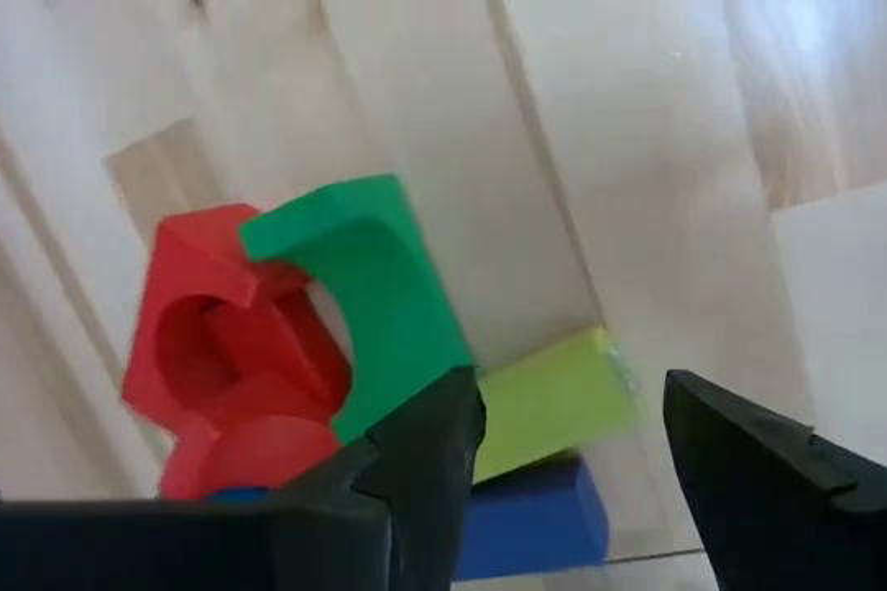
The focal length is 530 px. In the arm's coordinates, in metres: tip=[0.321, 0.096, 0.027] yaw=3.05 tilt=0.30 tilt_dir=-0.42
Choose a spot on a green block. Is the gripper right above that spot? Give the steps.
Green block: at (557, 399)
Spot straight below the gripper: (593, 353)
Offset right in the image: about -0.008 m
Offset up in the image: about -0.012 m
Image right, in the arm's axes = (cos(yaw), sin(yaw)) = (cos(3.05), sin(3.05)) = (-0.996, 0.091)
Image up, in the arm's axes = (-sin(yaw), cos(yaw)) = (-0.091, -0.996)
Move = offset right * image right + offset up * image up = -0.008 * (-0.996, 0.091) + (-0.012) * (-0.091, -0.996) = (0.009, 0.011) m
Goal = tip + move = (0.321, 0.096) + (0.009, 0.011) = (0.330, 0.107) m
Length of the move = sqrt(0.009^2 + 0.011^2) = 0.014 m
Lined up (within 0.02 m)? 0.014 < 0.02, so yes
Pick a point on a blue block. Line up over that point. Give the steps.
Blue block: at (536, 517)
Spot straight below the gripper: (593, 353)
Offset right in the image: about -0.013 m
Offset up in the image: about -0.048 m
Image right, in the arm's axes = (cos(yaw), sin(yaw)) = (cos(3.05), sin(3.05)) = (-0.996, 0.091)
Image up, in the arm's axes = (-sin(yaw), cos(yaw)) = (-0.091, -0.996)
Move = offset right * image right + offset up * image up = -0.013 * (-0.996, 0.091) + (-0.048) * (-0.091, -0.996) = (0.017, 0.047) m
Goal = tip + move = (0.321, 0.096) + (0.017, 0.047) = (0.338, 0.143) m
Length of the move = sqrt(0.017^2 + 0.047^2) = 0.050 m
Lined up before the move (within 0.02 m)? 0.050 >= 0.02, so no
